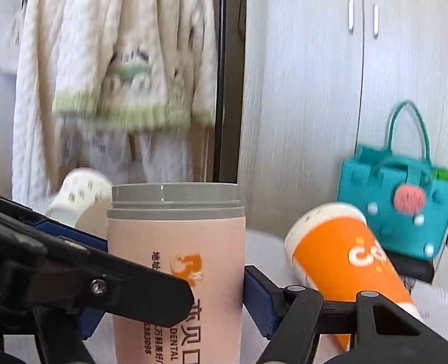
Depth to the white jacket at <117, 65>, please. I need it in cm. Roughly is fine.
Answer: approximately 72 centimetres
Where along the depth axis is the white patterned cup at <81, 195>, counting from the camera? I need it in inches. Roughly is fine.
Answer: approximately 13 inches
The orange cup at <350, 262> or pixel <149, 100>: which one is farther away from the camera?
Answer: pixel <149, 100>
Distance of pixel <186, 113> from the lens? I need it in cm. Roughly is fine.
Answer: approximately 88 centimetres
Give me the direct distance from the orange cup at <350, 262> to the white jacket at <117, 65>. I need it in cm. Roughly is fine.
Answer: approximately 68 centimetres
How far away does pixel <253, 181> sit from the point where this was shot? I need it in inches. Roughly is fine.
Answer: approximately 41 inches
